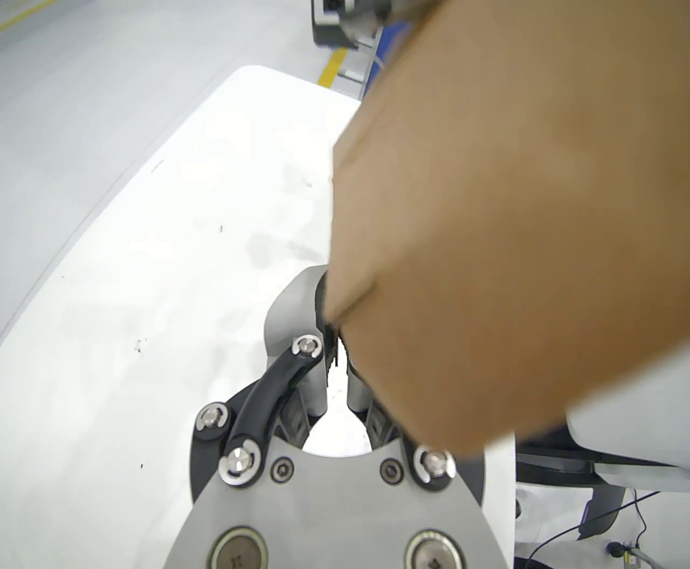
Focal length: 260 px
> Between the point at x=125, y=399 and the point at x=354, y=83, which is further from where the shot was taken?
the point at x=354, y=83
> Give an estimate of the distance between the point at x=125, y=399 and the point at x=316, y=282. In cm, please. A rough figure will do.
approximately 27 cm
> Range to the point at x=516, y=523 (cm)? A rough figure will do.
approximately 55 cm
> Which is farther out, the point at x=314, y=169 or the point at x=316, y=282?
the point at x=314, y=169
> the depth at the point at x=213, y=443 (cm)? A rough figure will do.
approximately 7 cm
